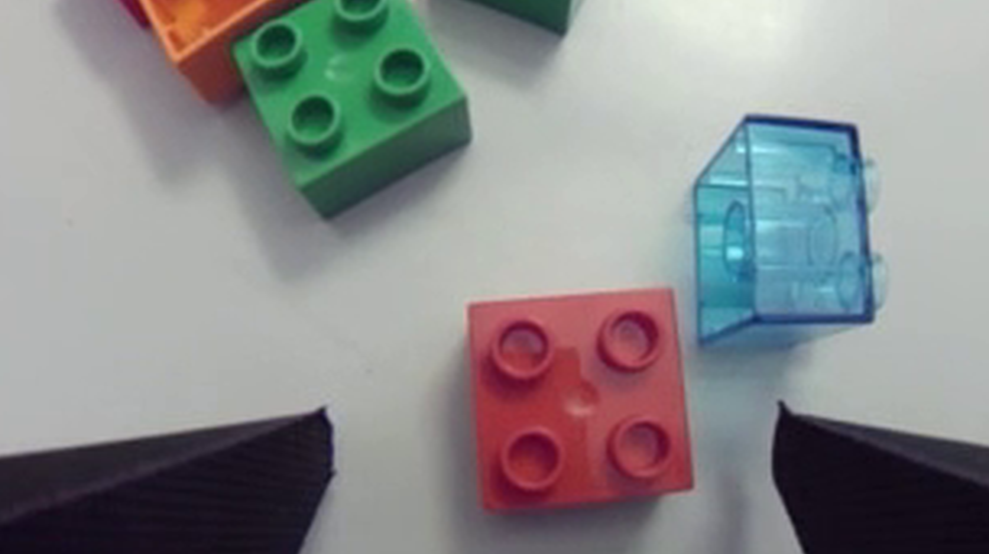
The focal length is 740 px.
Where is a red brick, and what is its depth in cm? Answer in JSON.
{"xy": [582, 377], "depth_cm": 10.8}
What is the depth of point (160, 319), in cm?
12.4
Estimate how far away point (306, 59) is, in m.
0.117
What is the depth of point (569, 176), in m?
0.134
